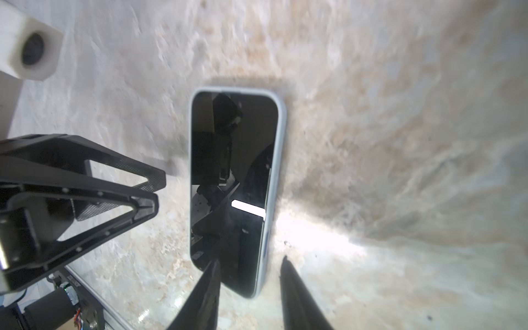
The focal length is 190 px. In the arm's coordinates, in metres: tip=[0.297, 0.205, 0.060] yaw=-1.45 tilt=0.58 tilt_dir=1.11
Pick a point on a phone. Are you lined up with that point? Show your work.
Phone: pixel (237, 120)
Spot straight below the gripper: (278, 229)
Offset right in the image ≈ -0.025 m
Offset up in the image ≈ 0.073 m
Image right, in the arm's axes = (cos(yaw), sin(yaw)) = (cos(-1.45), sin(-1.45)) = (0.121, -0.993)
Image up, in the arm's axes = (-sin(yaw), cos(yaw)) = (0.993, 0.121)
Move = offset right × image right + offset up × image up = -0.025 × (0.121, -0.993) + 0.073 × (0.993, 0.121) = (0.069, 0.034) m
Target = tip + move = (0.297, 0.205) + (0.069, 0.034) = (0.366, 0.239) m
Length of the move = √(0.069² + 0.034²) = 0.077 m
Lined up (within 0.02 m)? 0.077 ≥ 0.02, so no
